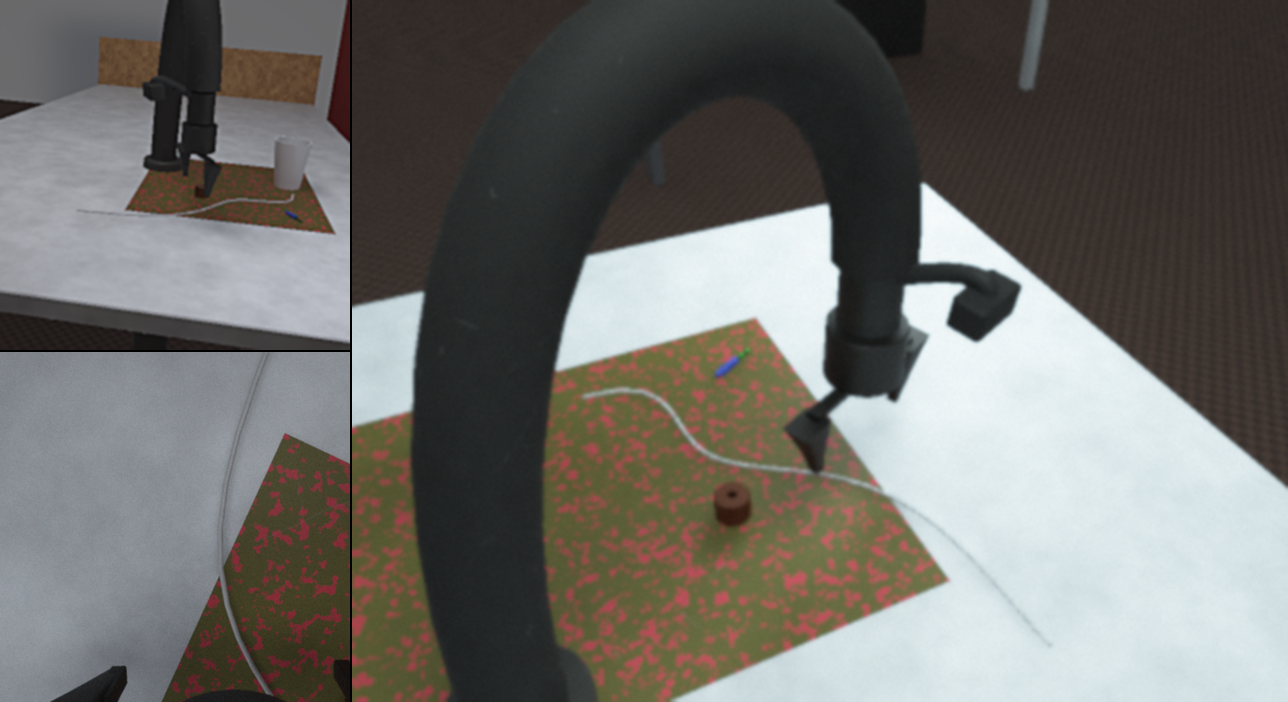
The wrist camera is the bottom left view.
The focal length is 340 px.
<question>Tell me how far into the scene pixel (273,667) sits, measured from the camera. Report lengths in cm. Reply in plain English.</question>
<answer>About 20.1 centimetres from the camera.</answer>
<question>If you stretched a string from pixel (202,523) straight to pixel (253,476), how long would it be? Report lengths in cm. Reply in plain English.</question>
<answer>Approximately 4.1 centimetres.</answer>
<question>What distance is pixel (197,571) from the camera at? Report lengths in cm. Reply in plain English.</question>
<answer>It's roughly 20.0 centimetres from the lens.</answer>
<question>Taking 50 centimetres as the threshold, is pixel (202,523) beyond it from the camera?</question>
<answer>nope</answer>
